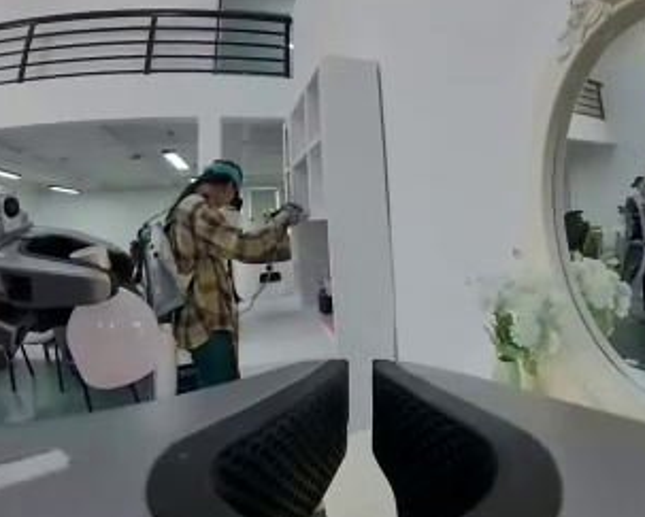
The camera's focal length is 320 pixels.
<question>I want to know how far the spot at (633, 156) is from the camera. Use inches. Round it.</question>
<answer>13in.</answer>
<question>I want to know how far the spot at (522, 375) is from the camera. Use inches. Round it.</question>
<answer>20in.</answer>
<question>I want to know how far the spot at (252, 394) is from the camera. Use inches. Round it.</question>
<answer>4in.</answer>
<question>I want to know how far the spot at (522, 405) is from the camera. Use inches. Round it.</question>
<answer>3in.</answer>
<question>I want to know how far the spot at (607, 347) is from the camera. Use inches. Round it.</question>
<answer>16in.</answer>
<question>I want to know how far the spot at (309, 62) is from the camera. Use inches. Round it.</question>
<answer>91in.</answer>
